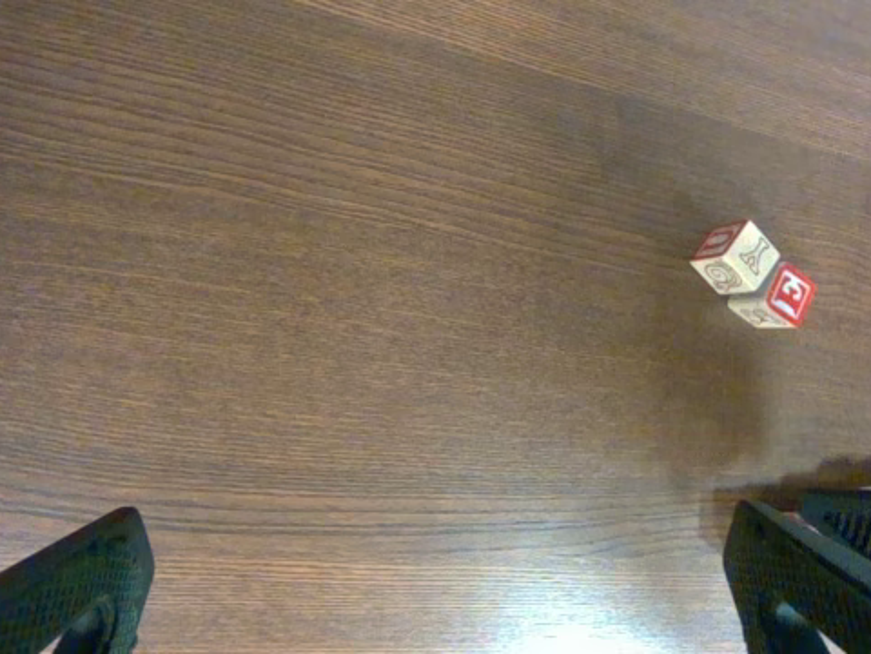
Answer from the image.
In the camera image, if the gripper moves a little to the right, is it moving away from or toward the pale wooden block at [737, 255]?
Answer:
toward
To centre the pale wooden block at [737, 255], which direction would be counterproductive to pan, right or left?
Answer:
left
